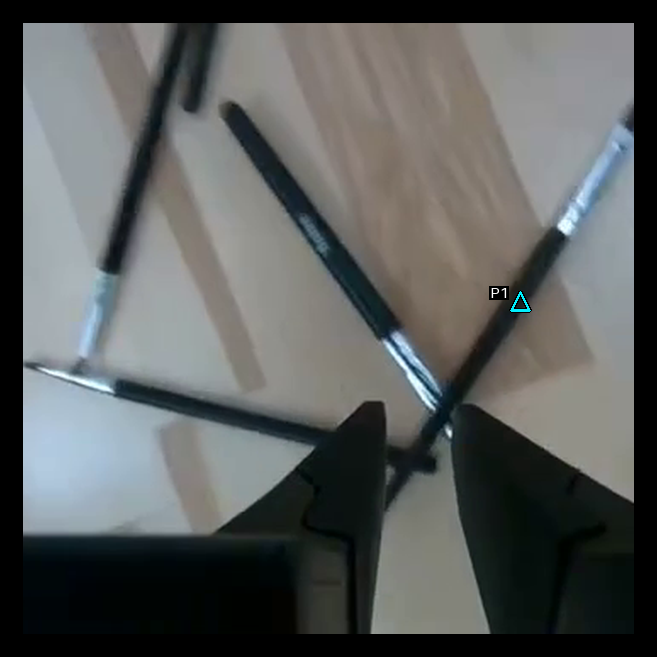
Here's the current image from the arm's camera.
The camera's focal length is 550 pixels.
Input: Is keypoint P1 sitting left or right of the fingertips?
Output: right
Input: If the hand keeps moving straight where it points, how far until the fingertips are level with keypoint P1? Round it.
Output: 4 cm
